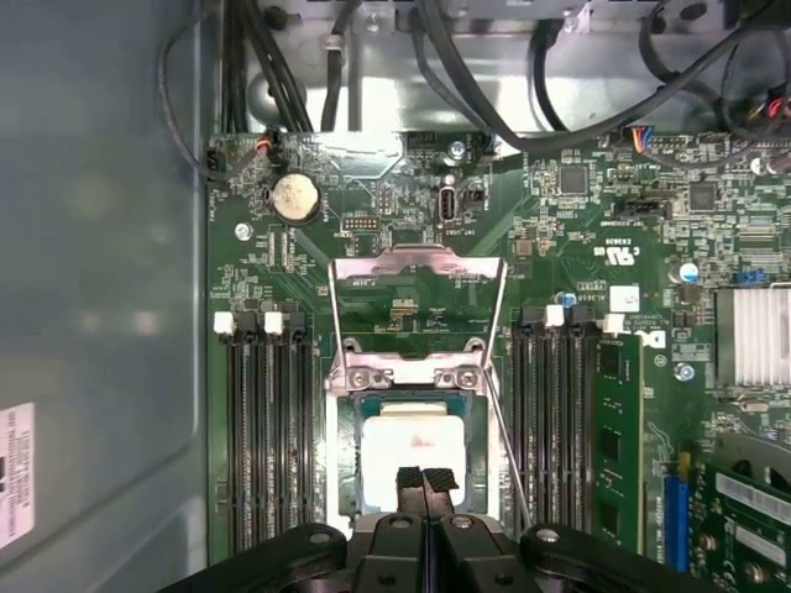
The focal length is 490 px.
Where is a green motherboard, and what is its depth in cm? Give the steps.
Pixel: (616, 246)
Endpoints: (208, 345), (716, 353)
Apparent size = √((716 − 208)² + (353 − 345)²) = 508 px
Actual size ≈ 22.4 cm
Distance from the camera = focal length × actual size ÷ apparent size = 490 × 22.4 ÷ 508 = 21.6 cm
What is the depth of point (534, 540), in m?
0.106
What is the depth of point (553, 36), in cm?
22.5
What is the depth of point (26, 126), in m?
0.110
